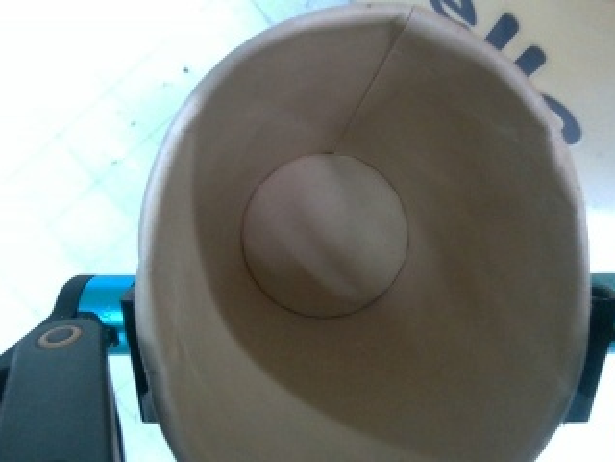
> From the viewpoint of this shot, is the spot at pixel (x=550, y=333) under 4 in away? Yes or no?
Yes.
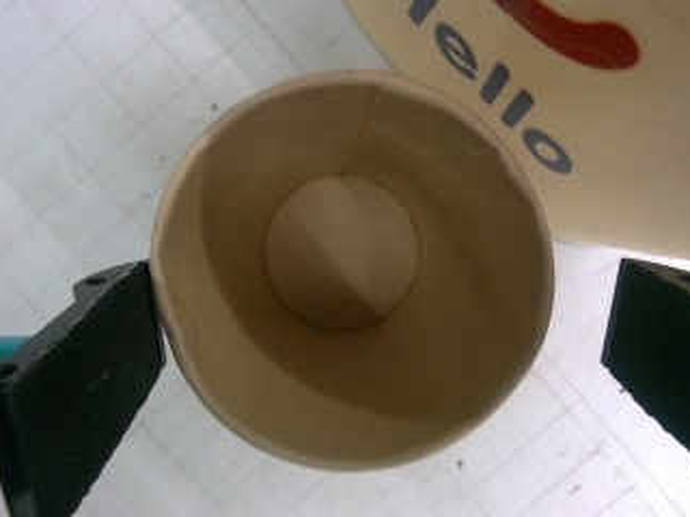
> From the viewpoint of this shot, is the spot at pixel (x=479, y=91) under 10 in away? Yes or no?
Yes.
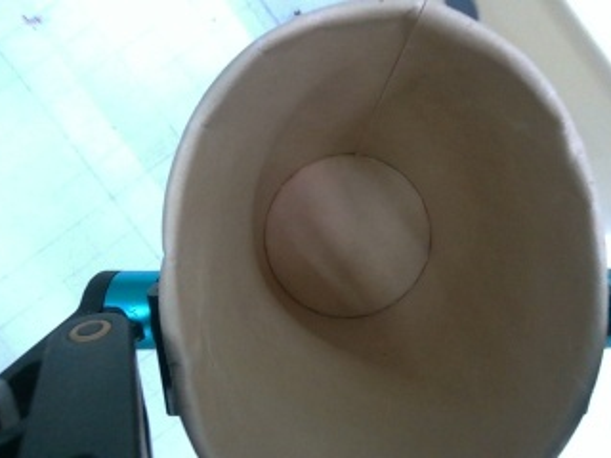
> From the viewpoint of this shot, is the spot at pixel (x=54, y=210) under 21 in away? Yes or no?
Yes.
